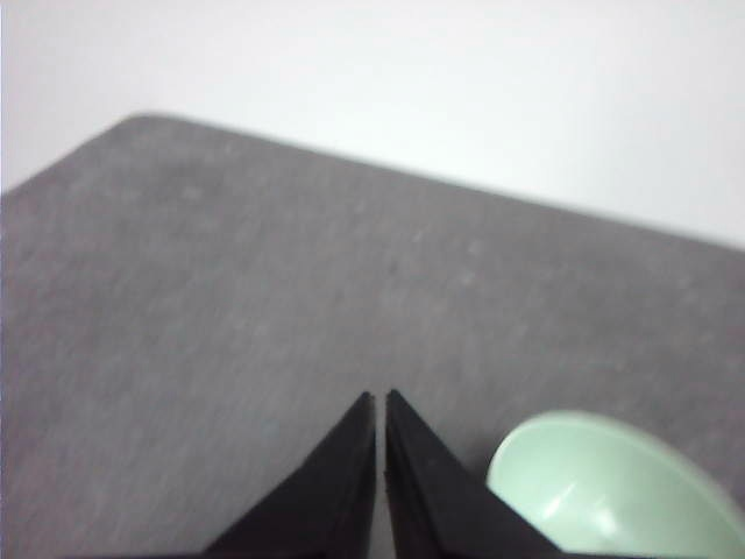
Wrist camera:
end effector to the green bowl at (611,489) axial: 5.4 inches.
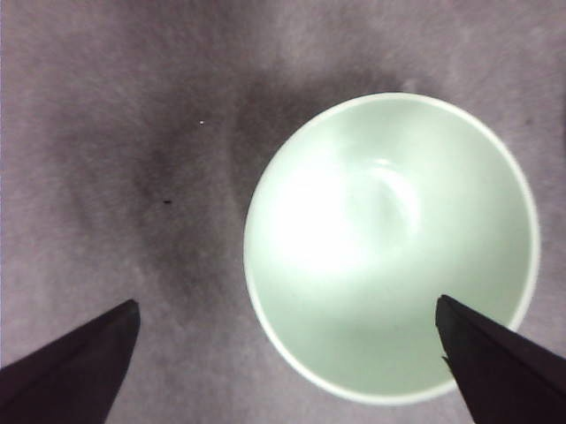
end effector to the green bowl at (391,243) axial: 4.2 inches.
